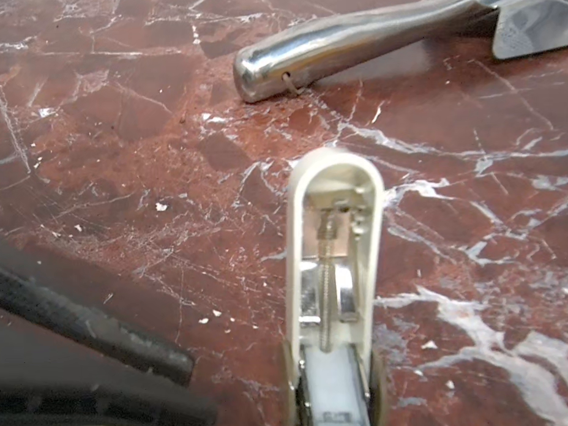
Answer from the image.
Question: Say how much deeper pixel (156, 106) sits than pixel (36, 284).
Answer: Approx. 173mm

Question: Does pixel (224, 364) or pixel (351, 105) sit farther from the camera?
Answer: Pixel (351, 105)

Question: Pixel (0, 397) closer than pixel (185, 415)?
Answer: Yes

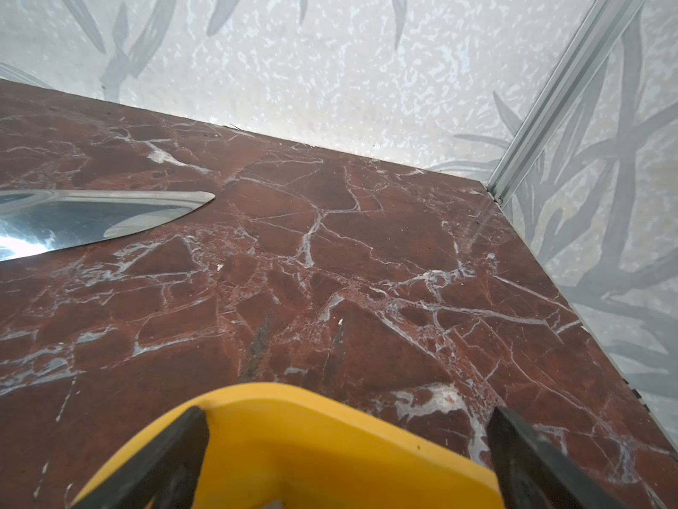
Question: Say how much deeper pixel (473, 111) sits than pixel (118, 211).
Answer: Approx. 208mm

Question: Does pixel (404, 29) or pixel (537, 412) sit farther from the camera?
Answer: Pixel (404, 29)

